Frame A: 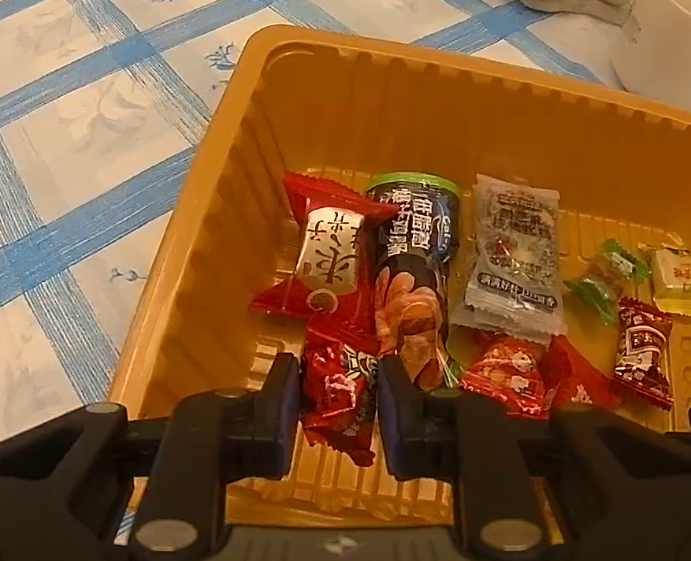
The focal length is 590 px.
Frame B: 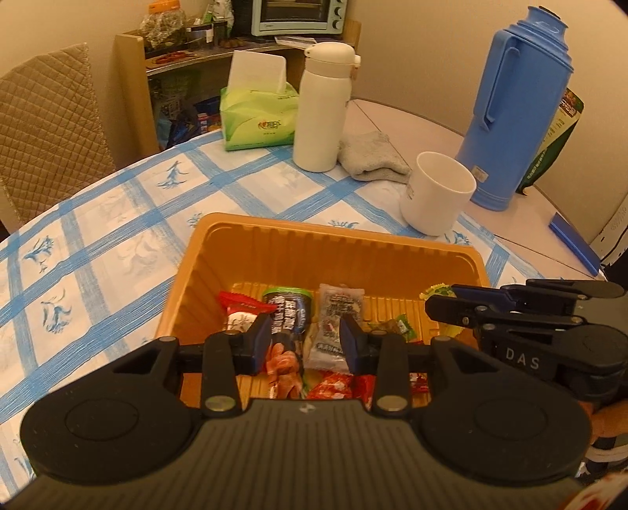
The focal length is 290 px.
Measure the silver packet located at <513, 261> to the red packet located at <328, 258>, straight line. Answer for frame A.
78 mm
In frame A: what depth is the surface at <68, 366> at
230 mm
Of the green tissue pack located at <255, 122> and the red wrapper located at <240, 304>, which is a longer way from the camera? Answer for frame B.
the green tissue pack
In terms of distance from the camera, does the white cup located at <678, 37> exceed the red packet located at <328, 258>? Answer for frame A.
yes
